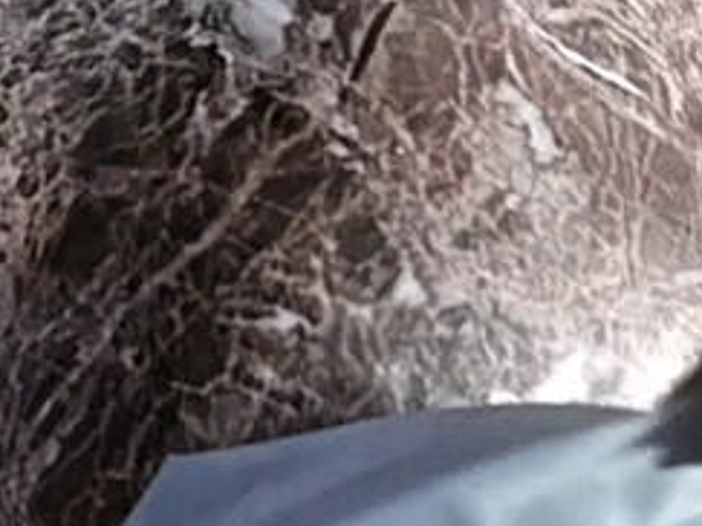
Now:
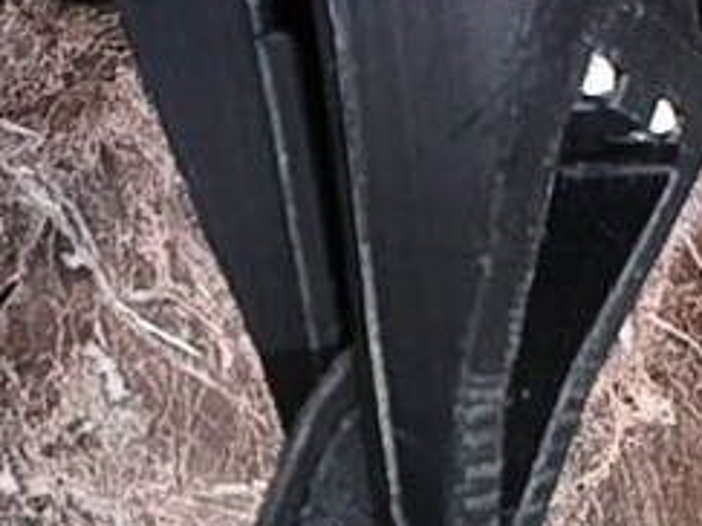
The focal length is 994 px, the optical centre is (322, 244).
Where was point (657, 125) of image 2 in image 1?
out of view
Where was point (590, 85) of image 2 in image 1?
out of view
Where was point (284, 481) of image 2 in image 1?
moved
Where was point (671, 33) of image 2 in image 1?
out of view
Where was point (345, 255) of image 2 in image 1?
moved
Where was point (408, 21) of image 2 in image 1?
out of view
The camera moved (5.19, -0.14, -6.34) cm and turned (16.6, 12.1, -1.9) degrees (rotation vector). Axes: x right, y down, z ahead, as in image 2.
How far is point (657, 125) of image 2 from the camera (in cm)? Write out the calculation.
Match in image 1: out of view, so can't triangulate
Depth ≈ 10.6 cm
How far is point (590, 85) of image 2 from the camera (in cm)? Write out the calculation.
Match in image 1: out of view, so can't triangulate
Depth ≈ 8.9 cm
